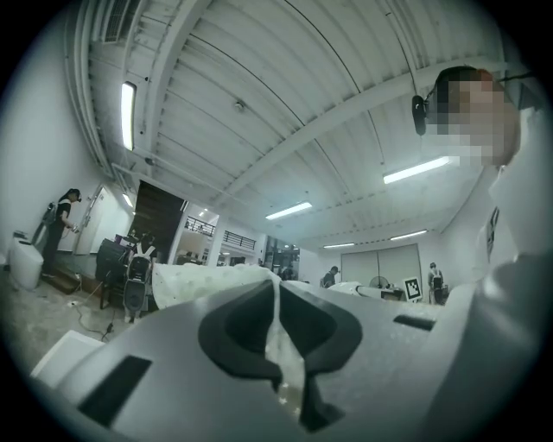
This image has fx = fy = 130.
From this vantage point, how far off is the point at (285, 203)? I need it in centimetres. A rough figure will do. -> 303
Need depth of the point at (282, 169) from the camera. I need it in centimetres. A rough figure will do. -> 209
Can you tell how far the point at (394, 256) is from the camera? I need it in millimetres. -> 4012
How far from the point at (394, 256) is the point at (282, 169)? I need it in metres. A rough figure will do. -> 5.56
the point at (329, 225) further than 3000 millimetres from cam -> Yes.
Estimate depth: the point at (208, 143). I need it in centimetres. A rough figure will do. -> 171
